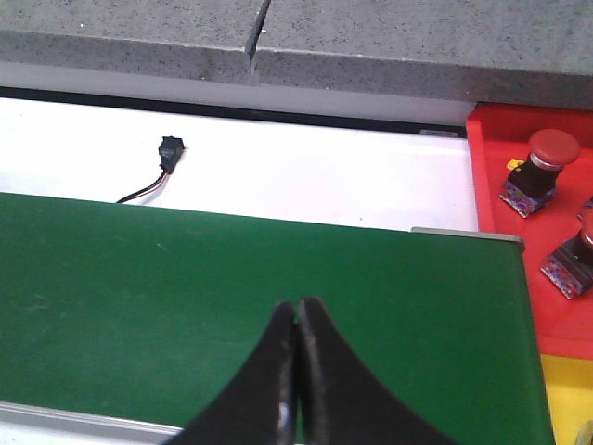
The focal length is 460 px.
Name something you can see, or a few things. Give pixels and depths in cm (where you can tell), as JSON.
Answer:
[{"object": "yellow tray", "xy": [567, 400], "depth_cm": 32.9}, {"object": "red tray", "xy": [484, 185], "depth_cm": 40.1}, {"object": "red button", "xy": [542, 160], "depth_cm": 36.4}, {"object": "wire", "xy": [168, 153]}, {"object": "green belt", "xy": [186, 298], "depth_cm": 30.4}]

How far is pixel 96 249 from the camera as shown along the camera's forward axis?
0.325m

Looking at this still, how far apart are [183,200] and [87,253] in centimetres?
12.5

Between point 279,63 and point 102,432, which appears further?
point 279,63

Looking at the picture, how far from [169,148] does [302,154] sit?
0.134m

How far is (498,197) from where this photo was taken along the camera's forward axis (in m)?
0.427

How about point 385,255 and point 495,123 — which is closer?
point 385,255

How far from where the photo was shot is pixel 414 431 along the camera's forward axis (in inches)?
2.43

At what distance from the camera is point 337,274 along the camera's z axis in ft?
1.023

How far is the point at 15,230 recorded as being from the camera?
33.6 centimetres

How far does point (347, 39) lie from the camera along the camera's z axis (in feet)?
1.380

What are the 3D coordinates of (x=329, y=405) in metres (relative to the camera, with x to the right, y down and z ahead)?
(0.005, 0.027, 0.069)

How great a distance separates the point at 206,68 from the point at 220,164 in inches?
3.67

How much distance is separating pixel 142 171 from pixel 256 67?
0.503ft

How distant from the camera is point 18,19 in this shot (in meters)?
0.446

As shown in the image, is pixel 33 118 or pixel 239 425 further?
pixel 33 118

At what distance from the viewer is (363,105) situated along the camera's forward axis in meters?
0.471

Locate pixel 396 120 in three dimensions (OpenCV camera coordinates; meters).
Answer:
(0.106, -0.109, 0.484)
